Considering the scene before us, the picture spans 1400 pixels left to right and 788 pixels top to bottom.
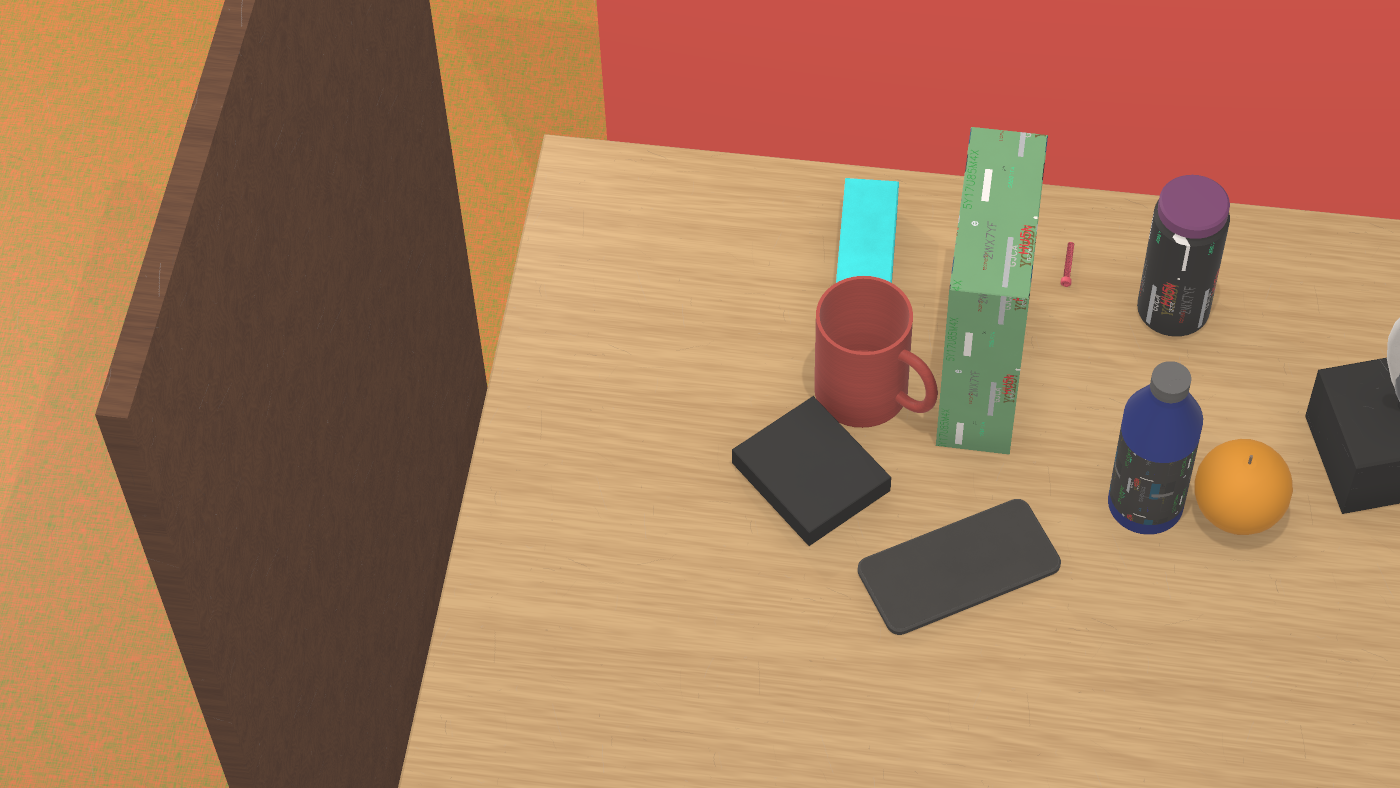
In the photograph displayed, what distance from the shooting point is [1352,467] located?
226.4cm

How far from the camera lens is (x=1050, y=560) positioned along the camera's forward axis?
2.287 meters

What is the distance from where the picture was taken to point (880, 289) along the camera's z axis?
7.649ft

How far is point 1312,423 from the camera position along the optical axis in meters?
2.348

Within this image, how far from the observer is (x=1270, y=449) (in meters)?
2.276

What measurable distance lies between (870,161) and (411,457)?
0.677 m

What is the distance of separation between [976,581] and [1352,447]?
316 mm

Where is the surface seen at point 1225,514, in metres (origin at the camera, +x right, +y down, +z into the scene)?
(0.416, 0.095, 2.263)

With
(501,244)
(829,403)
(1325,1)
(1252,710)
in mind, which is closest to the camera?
(1252,710)

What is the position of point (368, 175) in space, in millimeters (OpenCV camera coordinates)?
(-265, -174, 2280)

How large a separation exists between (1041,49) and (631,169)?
0.508 metres

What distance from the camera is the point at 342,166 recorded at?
7.175ft

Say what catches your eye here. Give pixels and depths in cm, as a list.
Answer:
- phone [958,566]: 228.5 cm
- mug [867,375]: 230.7 cm

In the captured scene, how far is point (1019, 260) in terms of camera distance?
7.181 ft

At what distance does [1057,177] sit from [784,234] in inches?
22.82

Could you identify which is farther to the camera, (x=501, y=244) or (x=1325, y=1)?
(x=501, y=244)

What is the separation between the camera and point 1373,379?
229.9cm

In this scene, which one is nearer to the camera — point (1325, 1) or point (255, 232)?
point (255, 232)
